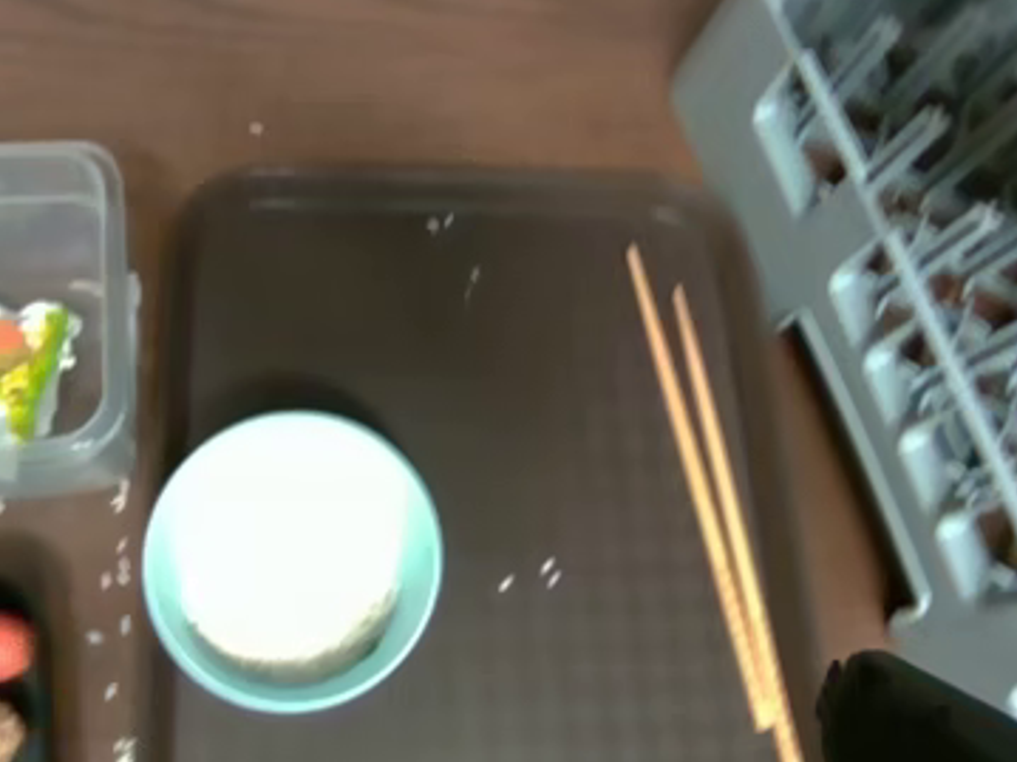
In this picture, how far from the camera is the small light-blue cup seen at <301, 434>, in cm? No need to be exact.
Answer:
40
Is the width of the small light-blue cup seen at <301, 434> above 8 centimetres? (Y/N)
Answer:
Y
